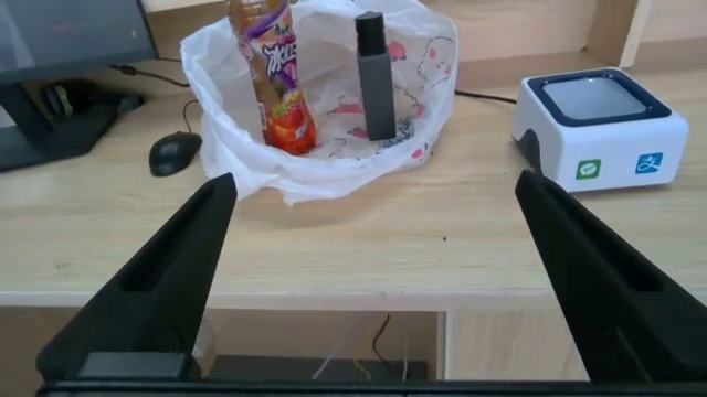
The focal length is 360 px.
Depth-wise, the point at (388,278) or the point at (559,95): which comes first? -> The point at (388,278) is closer to the camera.
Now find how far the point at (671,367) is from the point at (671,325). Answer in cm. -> Around 0.9 cm.
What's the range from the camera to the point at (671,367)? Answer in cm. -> Around 6.1 cm.
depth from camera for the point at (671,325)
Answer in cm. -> About 6.6 cm from the camera.
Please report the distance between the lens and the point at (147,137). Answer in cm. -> That's 55.0 cm.
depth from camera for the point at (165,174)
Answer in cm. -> 44.0 cm.
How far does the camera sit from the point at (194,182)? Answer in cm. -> Looks like 41.9 cm.
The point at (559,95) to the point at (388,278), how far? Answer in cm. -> I get 23.3 cm.
